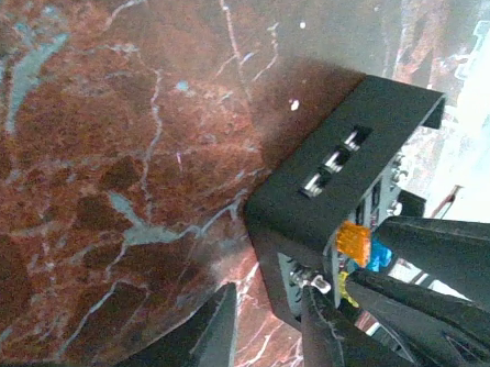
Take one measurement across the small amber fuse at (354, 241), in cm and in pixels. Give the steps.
Real size ≈ 1.2 cm
Endpoints: (349, 257), (360, 225)
Apparent size = √((360 - 349)² + (257 - 225)²) = 34 px
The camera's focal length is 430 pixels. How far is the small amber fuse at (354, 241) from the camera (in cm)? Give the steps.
Distance = focal length × real size / apparent size = 430 × 1.2 / 34 = 15.2 cm
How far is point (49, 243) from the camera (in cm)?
9.0
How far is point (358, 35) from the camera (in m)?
0.156
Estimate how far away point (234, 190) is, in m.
0.135
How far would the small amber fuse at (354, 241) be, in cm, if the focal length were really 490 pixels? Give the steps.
Distance = focal length × real size / apparent size = 490 × 1.2 / 34 = 17.3 cm
